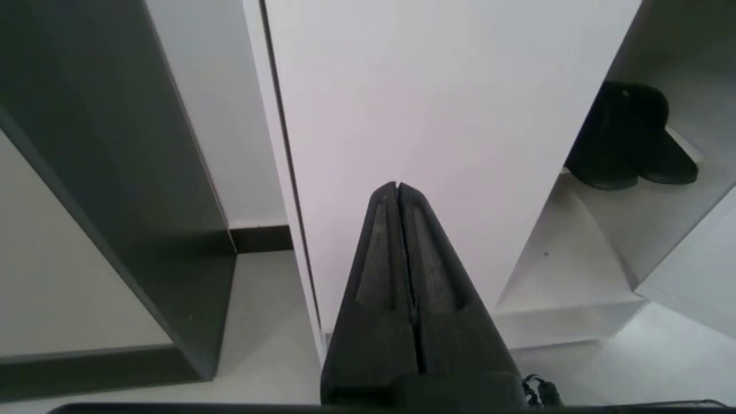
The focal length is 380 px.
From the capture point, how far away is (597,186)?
0.395 m

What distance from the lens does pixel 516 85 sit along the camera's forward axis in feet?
0.874

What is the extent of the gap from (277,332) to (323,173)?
1.412ft

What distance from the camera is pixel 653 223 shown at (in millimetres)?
494

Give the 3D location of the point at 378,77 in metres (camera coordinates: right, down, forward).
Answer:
(0.009, -0.089, 0.248)

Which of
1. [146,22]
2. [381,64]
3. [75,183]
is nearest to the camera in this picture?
[381,64]

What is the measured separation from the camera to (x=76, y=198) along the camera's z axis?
301 mm

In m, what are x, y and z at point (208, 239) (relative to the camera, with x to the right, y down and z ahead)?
(-0.246, 0.043, 0.598)

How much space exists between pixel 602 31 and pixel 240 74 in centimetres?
42.5

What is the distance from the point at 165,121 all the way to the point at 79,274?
0.675 feet

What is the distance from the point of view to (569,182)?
2.228ft

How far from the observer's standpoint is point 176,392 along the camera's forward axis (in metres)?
0.575

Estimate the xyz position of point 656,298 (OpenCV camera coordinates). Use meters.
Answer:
(0.401, 0.118, 0.513)

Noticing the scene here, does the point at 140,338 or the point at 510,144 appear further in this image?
the point at 140,338

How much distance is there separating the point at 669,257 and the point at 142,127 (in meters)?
0.647

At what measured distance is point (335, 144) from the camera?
284mm

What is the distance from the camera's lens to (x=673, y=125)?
0.460 meters

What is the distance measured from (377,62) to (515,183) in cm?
17.5

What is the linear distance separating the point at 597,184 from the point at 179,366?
584mm

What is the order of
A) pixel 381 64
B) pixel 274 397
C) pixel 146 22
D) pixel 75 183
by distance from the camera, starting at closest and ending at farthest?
pixel 381 64 < pixel 75 183 < pixel 146 22 < pixel 274 397

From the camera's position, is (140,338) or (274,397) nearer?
(140,338)

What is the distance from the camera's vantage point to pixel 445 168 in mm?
316

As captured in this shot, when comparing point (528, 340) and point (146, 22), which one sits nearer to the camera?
point (146, 22)
